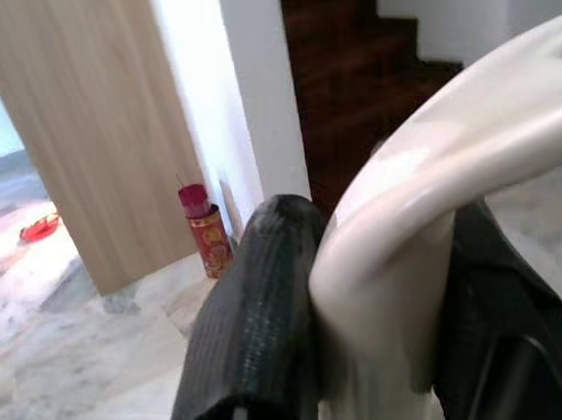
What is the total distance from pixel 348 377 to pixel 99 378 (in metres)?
1.210

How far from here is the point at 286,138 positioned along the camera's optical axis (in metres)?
1.073

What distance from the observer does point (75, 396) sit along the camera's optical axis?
3.567ft

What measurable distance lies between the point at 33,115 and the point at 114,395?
717 mm

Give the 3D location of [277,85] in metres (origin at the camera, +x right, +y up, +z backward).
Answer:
(-0.007, 0.281, -1.012)

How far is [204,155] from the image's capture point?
1354mm

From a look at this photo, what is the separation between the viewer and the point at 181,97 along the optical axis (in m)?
1.315

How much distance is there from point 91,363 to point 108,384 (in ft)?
0.362

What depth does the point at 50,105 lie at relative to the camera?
117.0 cm

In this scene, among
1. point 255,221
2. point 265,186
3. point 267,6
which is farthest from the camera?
point 265,186

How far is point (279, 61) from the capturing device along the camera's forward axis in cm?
99.5

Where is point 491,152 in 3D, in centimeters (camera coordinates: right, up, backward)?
(3.4, 0.9, -7.1)

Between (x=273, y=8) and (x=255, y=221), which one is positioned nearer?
(x=255, y=221)

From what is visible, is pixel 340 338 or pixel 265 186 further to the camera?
pixel 265 186

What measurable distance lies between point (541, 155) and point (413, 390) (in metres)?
0.043

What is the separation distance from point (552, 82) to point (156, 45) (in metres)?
1.315

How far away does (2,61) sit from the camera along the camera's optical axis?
1.088 m

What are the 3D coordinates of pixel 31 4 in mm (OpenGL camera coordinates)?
(-578, 477, -1078)

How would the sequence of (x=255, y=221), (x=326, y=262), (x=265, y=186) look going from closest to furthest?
1. (x=326, y=262)
2. (x=255, y=221)
3. (x=265, y=186)

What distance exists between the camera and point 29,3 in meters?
1.076

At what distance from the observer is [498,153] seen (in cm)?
7.1

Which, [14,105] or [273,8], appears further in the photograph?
[14,105]

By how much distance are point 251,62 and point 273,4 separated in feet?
0.418
